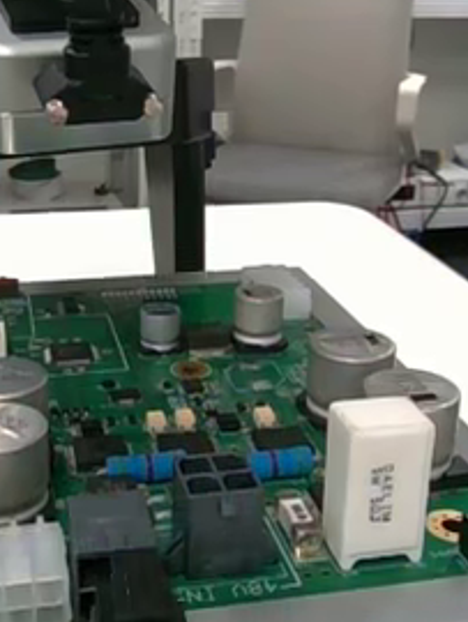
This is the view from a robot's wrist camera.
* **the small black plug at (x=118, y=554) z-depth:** 13.2 cm
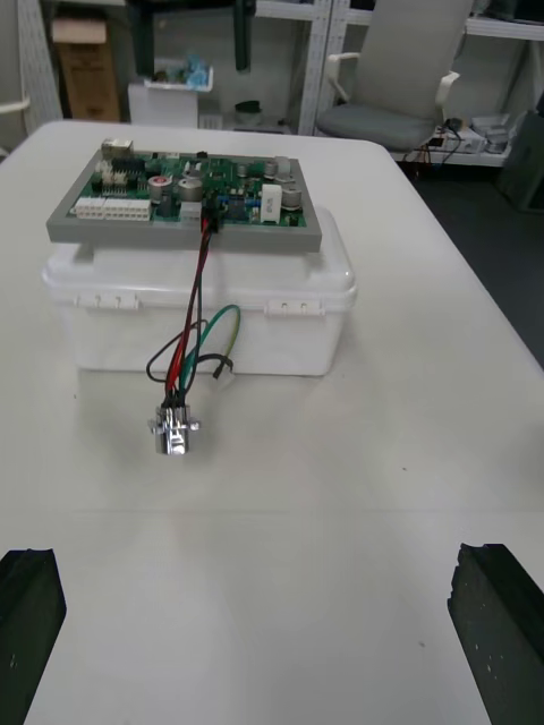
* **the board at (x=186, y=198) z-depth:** 34.1 cm
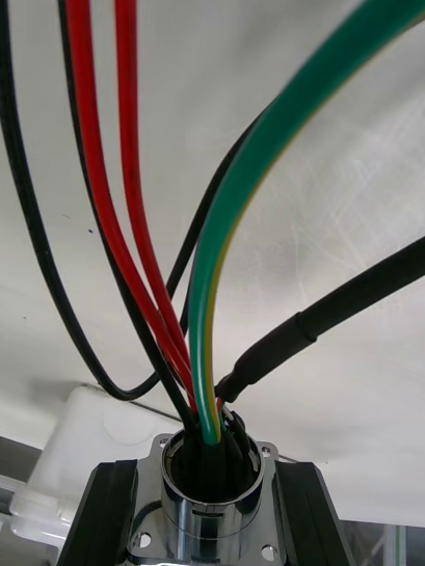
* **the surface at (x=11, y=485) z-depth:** 234.6 cm
